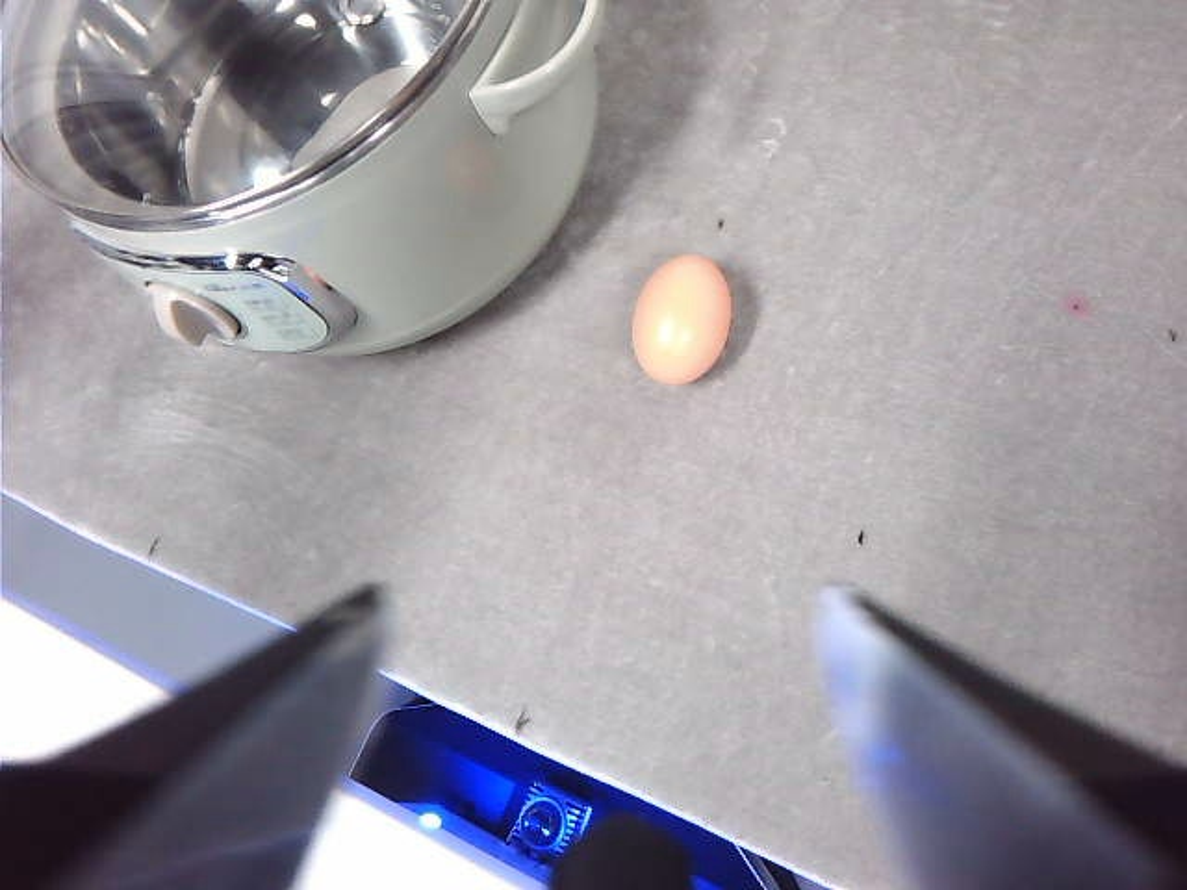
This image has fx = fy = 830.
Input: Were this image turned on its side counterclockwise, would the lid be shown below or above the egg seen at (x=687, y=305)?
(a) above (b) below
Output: b
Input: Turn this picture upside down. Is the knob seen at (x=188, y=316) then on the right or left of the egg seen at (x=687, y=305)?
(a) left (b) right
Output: b
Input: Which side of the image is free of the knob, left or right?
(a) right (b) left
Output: a
